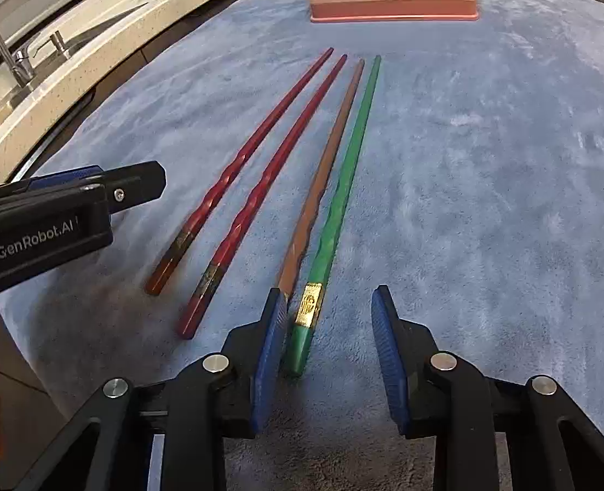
For this image, determine the depth of the surface at (333, 190).
Options: 176 millimeters | 83 millimeters

176 millimeters

For this image, determine the depth of the surface at (377, 124).
Options: 287 millimeters | 94 millimeters | 137 millimeters | 198 millimeters

198 millimeters

For this image, determine the depth of the surface at (327, 401).
Options: 70 millimeters | 122 millimeters

122 millimeters

For this image, determine the depth of the surface at (484, 300).
Options: 80 millimeters | 126 millimeters | 201 millimeters | 50 millimeters

126 millimeters

